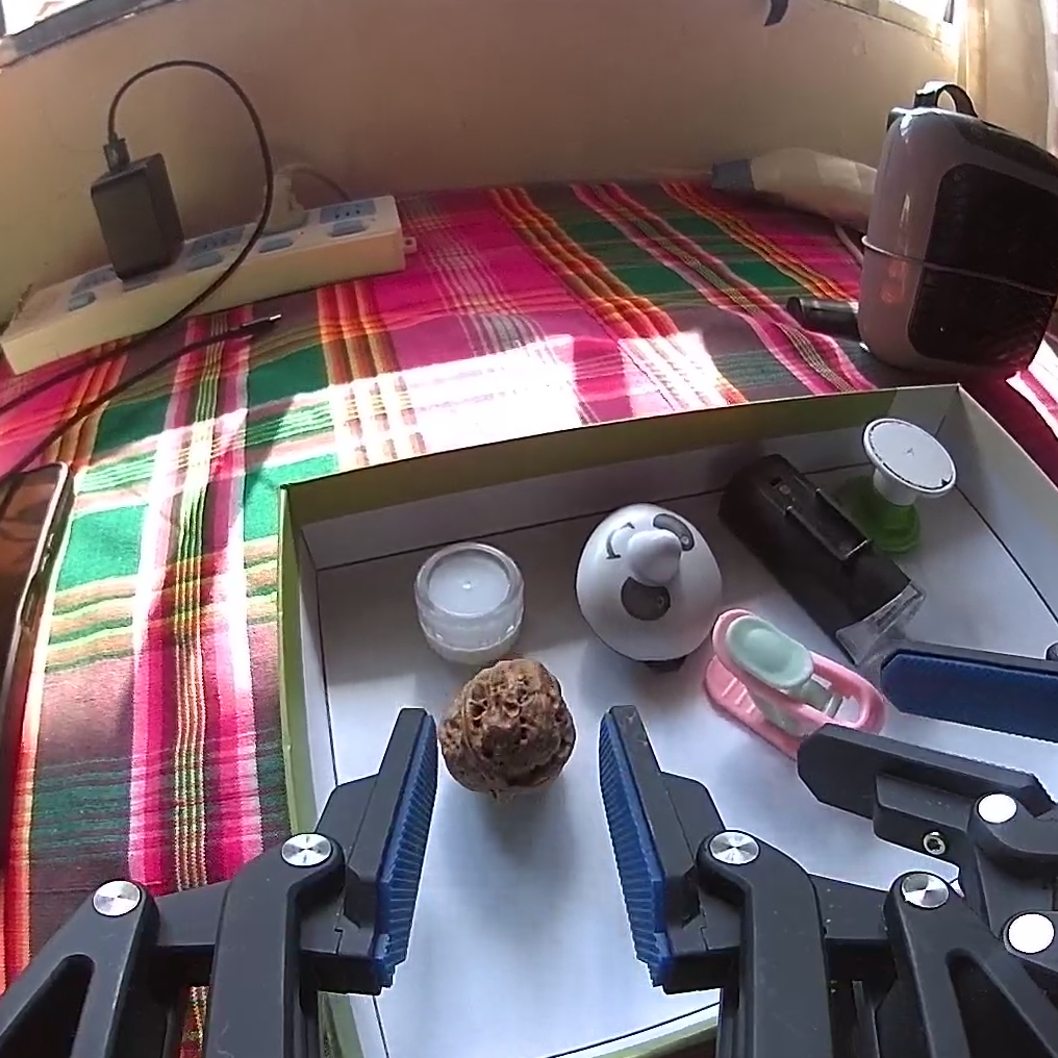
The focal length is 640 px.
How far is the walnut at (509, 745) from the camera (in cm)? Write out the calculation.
True span ≈ 2.7 cm
Opposite edges: (482, 670), (525, 788)
Apparent span = sqrt((525 - 482)^2 + (788 - 670)^2) = 126 px
Distance = focal length * true span / apparent span = 640 * 2.7 / 126 = 13.7 cm
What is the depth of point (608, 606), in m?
0.16
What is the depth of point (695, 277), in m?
0.32
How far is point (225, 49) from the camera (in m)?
0.29
